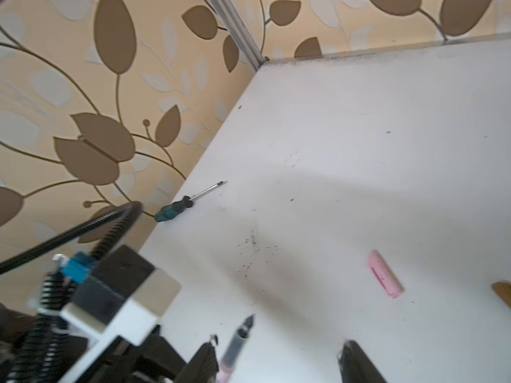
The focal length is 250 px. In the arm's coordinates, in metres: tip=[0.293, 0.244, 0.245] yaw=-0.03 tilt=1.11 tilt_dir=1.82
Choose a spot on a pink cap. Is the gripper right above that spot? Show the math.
Pink cap: pixel (386, 274)
Spot straight below the gripper: (380, 375)
Offset right in the image ≈ 0.030 m
Offset up in the image ≈ 0.101 m
Image right, in the arm's axes = (cos(yaw), sin(yaw)) = (cos(-0.03), sin(-0.03)) = (1.000, -0.030)
Image up, in the arm's axes = (-sin(yaw), cos(yaw)) = (0.030, 1.000)
Move = offset right * image right + offset up * image up = 0.030 * (1.000, -0.030) + 0.101 * (0.030, 1.000) = (0.033, 0.100) m
Goal = tip + move = (0.293, 0.244) + (0.033, 0.100) = (0.326, 0.344) m
Distance to move = sqrt(0.033^2 + 0.100^2) = 0.105 m
Lined up (within 0.02 m)? 0.105 >= 0.02, so no
